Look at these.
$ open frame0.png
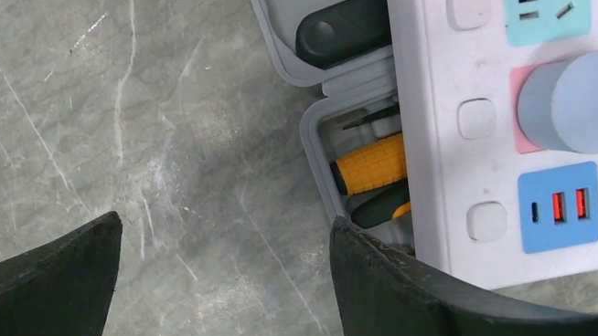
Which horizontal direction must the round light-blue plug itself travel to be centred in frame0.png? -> left
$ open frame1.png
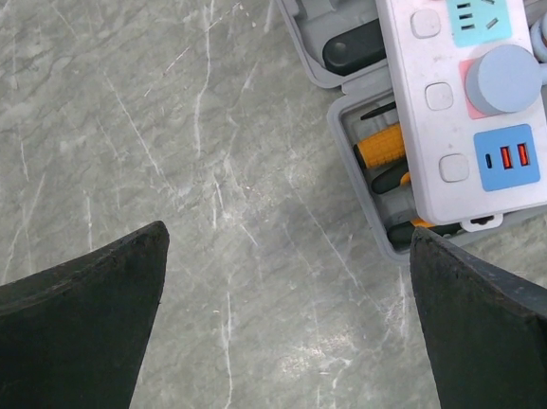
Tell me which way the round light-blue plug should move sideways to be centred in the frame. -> left
